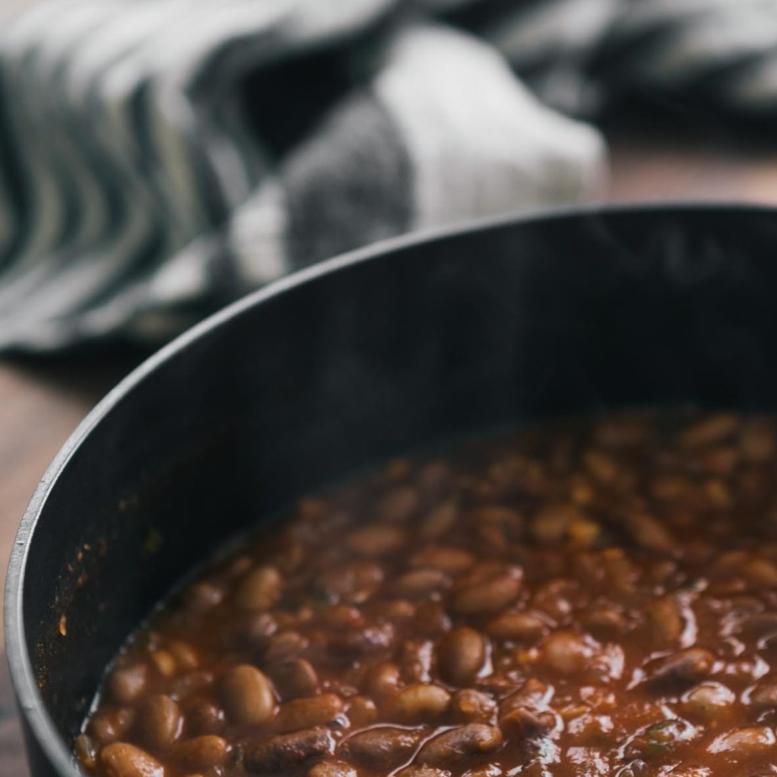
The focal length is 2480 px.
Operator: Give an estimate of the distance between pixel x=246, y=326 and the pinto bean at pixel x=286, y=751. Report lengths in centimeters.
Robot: Approx. 7 centimetres
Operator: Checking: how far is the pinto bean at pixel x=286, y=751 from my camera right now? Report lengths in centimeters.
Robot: Approx. 36 centimetres
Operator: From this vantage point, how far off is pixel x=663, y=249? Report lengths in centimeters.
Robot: Approx. 42 centimetres
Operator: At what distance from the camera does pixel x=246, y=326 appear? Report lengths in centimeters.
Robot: Approx. 39 centimetres
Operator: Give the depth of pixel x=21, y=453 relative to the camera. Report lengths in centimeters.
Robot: Approx. 44 centimetres
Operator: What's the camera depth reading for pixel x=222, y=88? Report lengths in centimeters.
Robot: Approx. 48 centimetres
